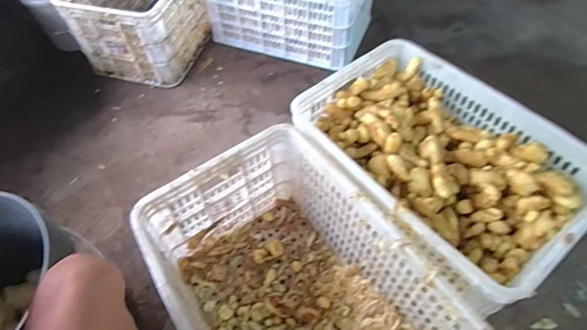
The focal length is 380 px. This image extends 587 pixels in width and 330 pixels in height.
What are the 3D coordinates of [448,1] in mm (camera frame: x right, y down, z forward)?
(609, -649, 1511)

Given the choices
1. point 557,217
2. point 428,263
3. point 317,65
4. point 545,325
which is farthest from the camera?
point 317,65

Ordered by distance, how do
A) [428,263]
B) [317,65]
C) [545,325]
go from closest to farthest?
[428,263] → [545,325] → [317,65]

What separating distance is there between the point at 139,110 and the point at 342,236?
0.780m

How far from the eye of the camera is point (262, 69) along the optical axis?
1.313 meters

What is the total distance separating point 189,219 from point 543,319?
0.765m

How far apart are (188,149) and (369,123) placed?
54.7 cm

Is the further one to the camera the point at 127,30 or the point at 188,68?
the point at 188,68

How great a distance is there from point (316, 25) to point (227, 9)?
12.42 inches

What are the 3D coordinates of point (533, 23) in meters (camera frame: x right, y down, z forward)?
(0.880, -0.525, 1.435)

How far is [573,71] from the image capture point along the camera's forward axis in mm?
1283

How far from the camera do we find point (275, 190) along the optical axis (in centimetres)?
94.7

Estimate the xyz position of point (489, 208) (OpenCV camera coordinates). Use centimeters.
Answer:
(37.7, 8.2, 77.7)

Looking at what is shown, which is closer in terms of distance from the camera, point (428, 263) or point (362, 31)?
point (428, 263)

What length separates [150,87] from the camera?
126.6 centimetres

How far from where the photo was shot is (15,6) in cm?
154.3

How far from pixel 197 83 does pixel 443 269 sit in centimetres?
94.2

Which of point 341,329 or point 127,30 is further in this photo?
point 127,30

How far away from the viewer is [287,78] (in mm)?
1271

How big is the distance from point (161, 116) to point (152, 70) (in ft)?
0.553

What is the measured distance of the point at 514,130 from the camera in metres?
0.832

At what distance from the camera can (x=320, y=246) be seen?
0.926m

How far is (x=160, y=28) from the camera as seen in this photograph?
3.597ft
